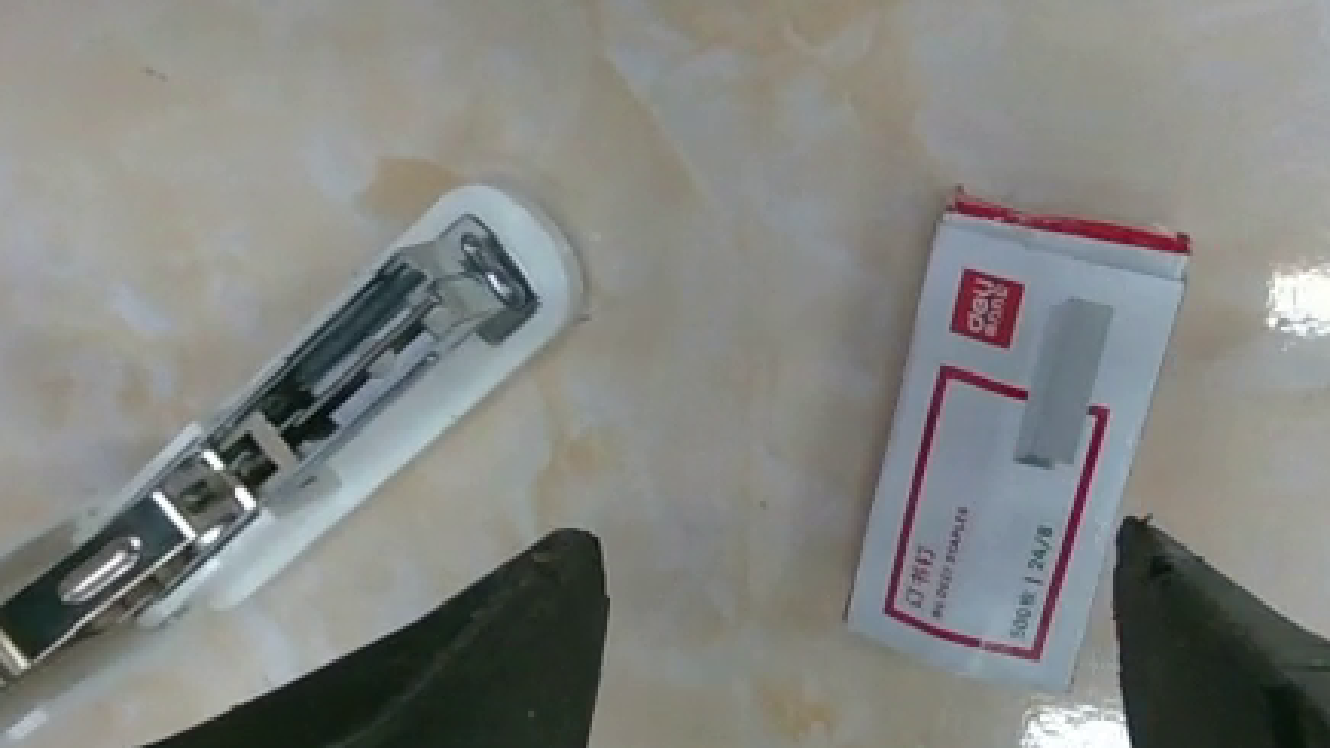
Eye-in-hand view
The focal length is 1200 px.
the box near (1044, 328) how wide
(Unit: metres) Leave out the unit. 0.037
